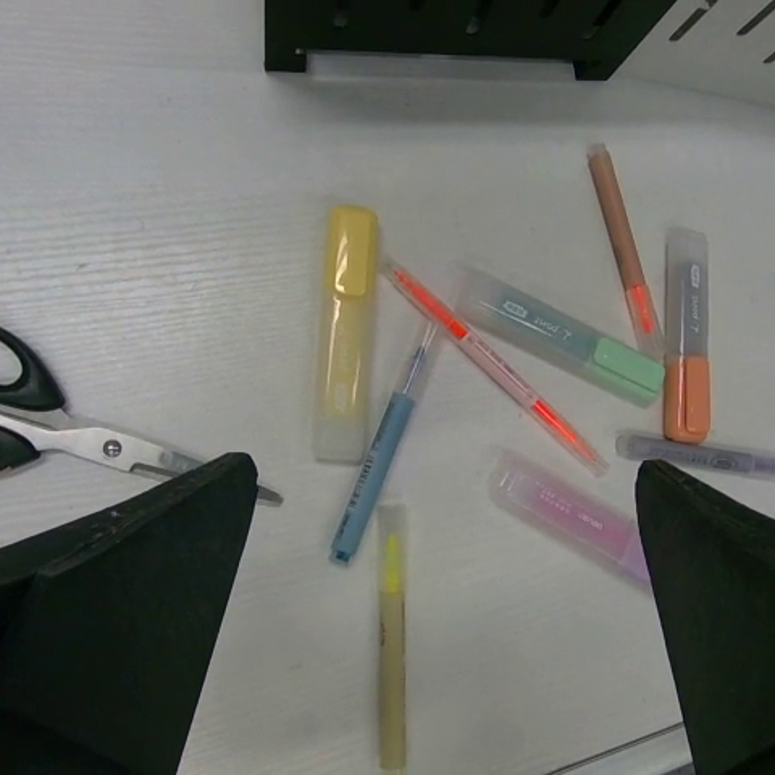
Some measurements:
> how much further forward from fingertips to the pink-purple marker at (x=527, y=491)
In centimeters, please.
~7.6 cm
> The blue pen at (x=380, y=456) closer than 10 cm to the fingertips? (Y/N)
N
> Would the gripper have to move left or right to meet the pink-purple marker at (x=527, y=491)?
right
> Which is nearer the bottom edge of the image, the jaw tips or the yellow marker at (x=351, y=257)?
the jaw tips
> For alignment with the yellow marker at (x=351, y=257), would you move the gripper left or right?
left
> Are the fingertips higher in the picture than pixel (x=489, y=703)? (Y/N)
Y
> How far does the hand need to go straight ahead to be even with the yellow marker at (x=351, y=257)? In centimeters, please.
~14.6 cm
